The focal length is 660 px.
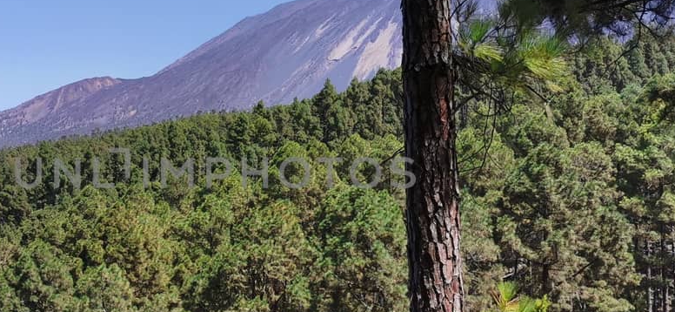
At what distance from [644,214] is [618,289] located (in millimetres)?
2128

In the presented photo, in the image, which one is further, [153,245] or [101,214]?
[101,214]

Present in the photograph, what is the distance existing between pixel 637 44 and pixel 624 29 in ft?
0.84

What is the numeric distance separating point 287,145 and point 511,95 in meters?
28.4

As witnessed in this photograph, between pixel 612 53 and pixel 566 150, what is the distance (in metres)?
13.6

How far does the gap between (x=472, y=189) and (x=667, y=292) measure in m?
5.84

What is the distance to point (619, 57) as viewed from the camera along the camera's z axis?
5277mm

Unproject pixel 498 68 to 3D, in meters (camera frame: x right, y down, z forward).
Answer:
(0.71, -0.40, 3.23)

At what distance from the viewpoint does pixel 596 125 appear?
31.7 metres

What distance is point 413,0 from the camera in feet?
10.2

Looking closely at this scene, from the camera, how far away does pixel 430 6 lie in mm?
3085

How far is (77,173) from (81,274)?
4031 centimetres

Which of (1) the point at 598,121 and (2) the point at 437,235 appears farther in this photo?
(1) the point at 598,121

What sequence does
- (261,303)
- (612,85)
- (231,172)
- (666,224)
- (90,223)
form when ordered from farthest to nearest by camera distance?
(612,85), (231,172), (90,223), (666,224), (261,303)

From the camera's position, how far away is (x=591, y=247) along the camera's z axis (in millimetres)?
15508

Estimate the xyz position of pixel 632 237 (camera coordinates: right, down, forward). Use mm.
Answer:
(7073, 2024, 17862)

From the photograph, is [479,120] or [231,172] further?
[231,172]

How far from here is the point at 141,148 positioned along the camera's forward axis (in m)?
55.5

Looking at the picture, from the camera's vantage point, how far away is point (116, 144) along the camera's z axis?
195ft

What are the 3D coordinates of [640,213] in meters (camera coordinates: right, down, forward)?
(7.08, 1.39, 17.46)

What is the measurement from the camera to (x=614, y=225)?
16306mm

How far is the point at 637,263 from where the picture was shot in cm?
1889

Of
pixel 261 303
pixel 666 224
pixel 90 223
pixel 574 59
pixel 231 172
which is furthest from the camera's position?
pixel 231 172
